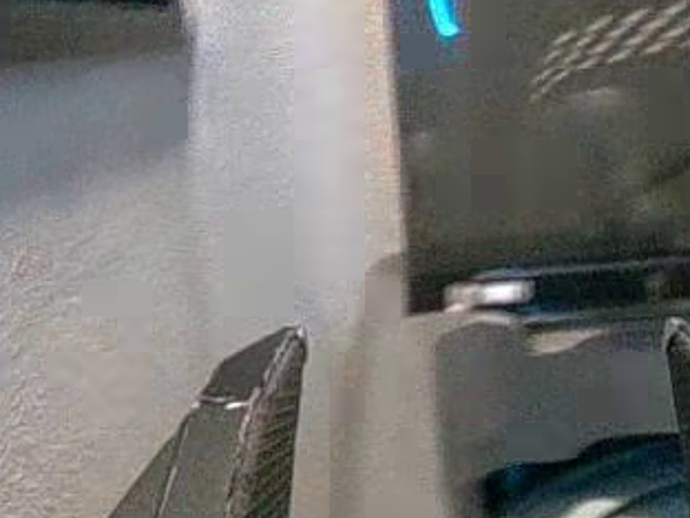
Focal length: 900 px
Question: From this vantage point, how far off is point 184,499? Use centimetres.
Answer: 7.9 cm.

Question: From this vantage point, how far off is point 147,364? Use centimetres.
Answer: 56.4 cm.

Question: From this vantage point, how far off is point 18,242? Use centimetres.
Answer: 40.7 cm.

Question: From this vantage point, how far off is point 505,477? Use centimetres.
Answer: 51.2 cm.

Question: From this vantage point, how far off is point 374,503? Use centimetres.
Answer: 32.9 cm.

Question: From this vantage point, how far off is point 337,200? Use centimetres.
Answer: 69.7 cm.

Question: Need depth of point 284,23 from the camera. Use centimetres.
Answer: 66.1 cm.

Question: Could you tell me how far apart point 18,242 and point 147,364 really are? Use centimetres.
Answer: 17.5 cm.

